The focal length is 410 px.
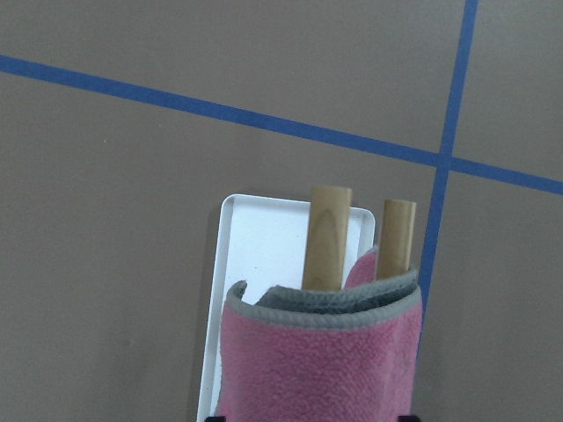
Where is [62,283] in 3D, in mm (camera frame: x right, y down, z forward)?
(-137, 44, 256)

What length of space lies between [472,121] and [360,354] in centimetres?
23.9

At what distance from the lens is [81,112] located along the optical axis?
0.258m

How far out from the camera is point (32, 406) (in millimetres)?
253

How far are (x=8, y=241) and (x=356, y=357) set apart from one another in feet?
0.753

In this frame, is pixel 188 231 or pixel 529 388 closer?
pixel 188 231

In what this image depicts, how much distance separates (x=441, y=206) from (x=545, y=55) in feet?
0.479

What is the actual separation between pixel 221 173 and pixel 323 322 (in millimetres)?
168

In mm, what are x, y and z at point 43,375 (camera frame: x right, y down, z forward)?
(-149, 102, 255)

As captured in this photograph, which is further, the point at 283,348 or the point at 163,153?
the point at 163,153

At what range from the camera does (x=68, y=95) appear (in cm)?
25.6

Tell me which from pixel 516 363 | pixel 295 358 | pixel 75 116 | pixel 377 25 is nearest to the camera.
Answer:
pixel 295 358

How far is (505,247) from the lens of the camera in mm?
308

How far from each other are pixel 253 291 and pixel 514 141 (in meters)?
0.225

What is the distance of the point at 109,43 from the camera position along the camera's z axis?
260 millimetres

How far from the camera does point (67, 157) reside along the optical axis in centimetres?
25.6

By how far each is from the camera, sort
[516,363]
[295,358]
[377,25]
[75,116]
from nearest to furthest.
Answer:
1. [295,358]
2. [75,116]
3. [377,25]
4. [516,363]

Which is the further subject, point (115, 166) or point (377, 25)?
point (377, 25)

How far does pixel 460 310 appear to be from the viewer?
0.992 feet

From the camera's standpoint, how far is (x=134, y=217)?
263 millimetres

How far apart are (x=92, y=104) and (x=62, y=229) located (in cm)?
8.1

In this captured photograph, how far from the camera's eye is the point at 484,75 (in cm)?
30.5

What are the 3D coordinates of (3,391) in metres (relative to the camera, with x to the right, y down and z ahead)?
(-0.172, 0.110, 0.251)
